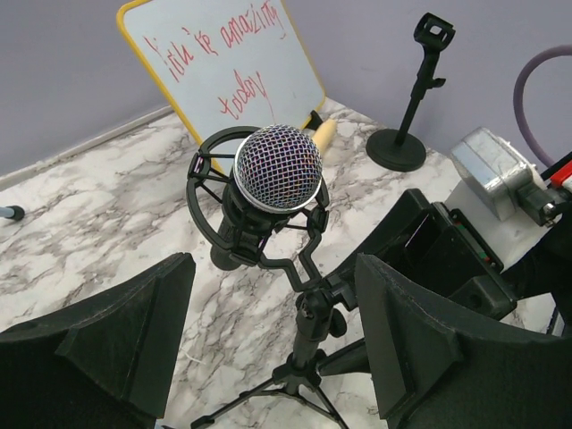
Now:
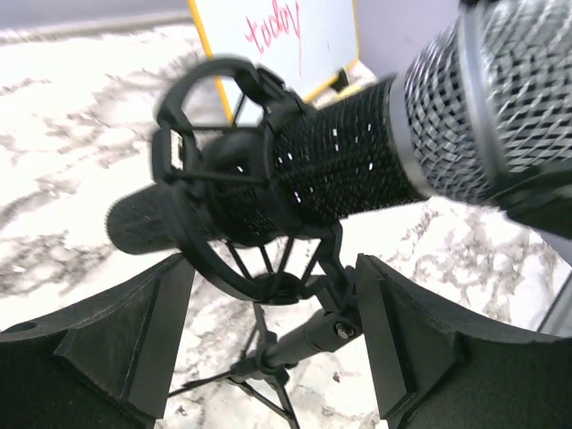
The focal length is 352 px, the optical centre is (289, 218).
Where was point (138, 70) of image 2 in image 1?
[142, 162]
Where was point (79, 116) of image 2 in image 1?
[105, 213]
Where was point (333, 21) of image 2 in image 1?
[293, 75]
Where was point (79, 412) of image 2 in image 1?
on the gripper
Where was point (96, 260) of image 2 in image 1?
hidden
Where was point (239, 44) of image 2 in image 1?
[217, 119]
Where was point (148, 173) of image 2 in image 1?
[170, 243]
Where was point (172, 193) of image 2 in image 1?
moved
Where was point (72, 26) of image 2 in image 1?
[84, 143]
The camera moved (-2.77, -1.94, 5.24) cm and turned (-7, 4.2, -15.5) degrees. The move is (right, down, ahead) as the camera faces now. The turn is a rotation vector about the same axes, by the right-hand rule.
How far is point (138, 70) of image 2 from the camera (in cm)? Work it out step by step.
In image 1: (142, 162)
Lens distortion: small
Without the rotation = (142, 162) rotated by (7, -4.2, 15.5) degrees = (133, 71)
Disparity in x = 133 - 138 = -5 px, too small to triangulate
Estimated depth: about 49.5 cm
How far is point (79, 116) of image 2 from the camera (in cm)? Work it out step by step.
In image 1: (105, 213)
Lens distortion: small
Without the rotation = (105, 213) rotated by (7, -4.2, 15.5) degrees = (82, 113)
Disparity in x = 82 - 79 = 3 px, too small to triangulate
Estimated depth: about 42.4 cm
